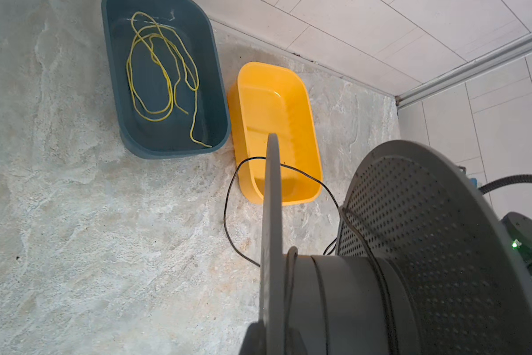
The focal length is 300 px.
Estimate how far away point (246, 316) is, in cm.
49.3
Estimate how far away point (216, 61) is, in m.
0.487
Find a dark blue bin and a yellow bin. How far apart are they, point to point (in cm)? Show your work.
Dark blue bin: pixel (152, 139), depth: about 46.3 cm
Yellow bin: pixel (267, 96), depth: about 61.5 cm
Gap across the image: about 20.3 cm
Depth gap = 61.5 - 46.3 = 15.2 cm
Total distance = sqrt(gap across the image^2 + depth gap^2) = sqrt(20.3^2 + 15.2^2) = 25.4 cm
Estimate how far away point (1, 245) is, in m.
0.343
